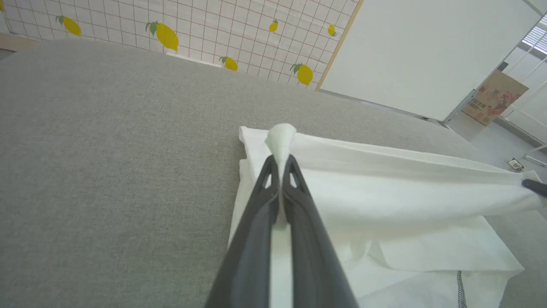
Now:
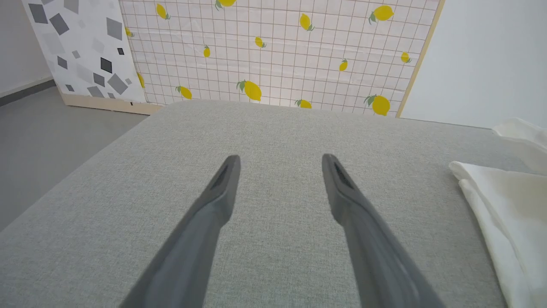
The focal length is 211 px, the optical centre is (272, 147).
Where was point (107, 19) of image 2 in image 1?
out of view
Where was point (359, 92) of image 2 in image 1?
[286, 58]
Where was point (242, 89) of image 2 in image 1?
[153, 32]
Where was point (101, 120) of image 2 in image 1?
out of view
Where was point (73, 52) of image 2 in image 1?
out of view
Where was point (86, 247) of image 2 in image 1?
out of view
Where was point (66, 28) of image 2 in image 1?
out of view
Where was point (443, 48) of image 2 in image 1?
[363, 28]
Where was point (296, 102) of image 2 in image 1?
[221, 58]
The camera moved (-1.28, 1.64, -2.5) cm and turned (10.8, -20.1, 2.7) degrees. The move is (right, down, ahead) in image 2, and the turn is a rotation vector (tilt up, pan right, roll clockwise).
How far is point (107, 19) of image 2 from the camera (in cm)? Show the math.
Match in image 1: out of view, so can't triangulate
Depth by eye ≈ 89.2 cm
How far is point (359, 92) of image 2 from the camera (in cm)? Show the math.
Match in image 1: (286, 58)
Lens distortion: small
Corrected for the turn = (286, 58) rotated by (-10.8, 20.1, -2.7) degrees = (359, 95)
Disparity in y = 95 − 92 = 3 px, too small to triangulate
Depth by eye ≈ 93.8 cm
